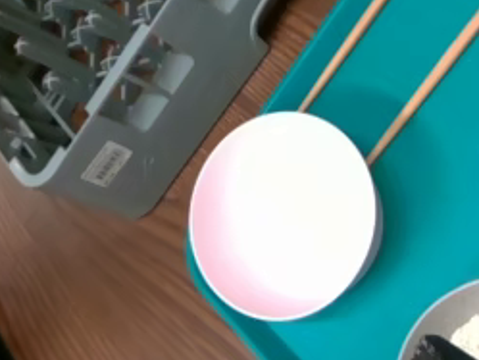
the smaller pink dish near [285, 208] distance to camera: 39.2 centimetres
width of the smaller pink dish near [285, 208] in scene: 11.9 centimetres
